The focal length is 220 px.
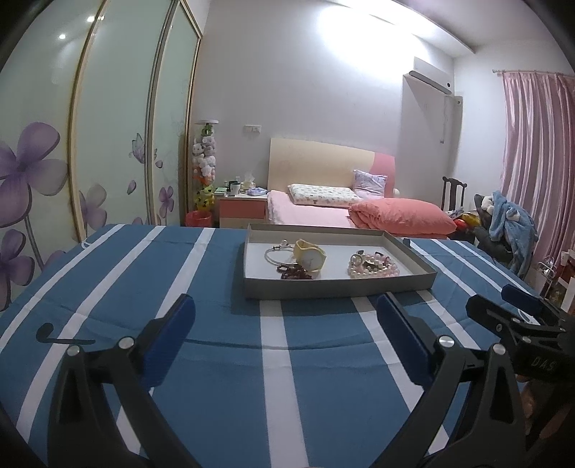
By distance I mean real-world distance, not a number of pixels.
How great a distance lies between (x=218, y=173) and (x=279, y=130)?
0.754 metres

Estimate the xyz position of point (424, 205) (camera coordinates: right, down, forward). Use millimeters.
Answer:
(977, -208, 1337)

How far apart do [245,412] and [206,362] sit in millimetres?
65

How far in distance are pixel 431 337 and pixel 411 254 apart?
37.7cm

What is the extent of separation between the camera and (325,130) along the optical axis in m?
2.099

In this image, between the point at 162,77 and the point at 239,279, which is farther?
the point at 162,77

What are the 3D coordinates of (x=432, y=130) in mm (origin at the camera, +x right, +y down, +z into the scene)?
(1902, -1360, 2188)

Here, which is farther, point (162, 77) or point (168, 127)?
point (168, 127)

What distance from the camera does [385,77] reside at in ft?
6.214

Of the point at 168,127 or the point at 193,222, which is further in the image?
the point at 193,222

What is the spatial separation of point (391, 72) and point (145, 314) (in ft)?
9.729

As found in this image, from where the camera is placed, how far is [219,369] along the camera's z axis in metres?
0.172

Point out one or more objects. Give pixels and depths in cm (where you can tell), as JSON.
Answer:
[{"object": "dark red bead bracelet", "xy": [297, 274]}, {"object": "silver bangle", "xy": [275, 254]}, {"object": "wardrobe", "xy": [90, 144]}, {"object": "bed", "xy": [323, 212], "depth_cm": 172.2}, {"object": "yellow watch", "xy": [311, 255], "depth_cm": 34.5}, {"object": "grey tray", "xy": [338, 286], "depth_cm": 28.4}]

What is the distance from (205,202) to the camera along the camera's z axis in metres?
1.999

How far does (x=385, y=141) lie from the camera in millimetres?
2198

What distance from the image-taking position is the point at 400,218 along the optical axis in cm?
121.3

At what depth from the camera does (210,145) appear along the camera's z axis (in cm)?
184.9

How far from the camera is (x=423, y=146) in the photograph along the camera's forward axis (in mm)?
2256
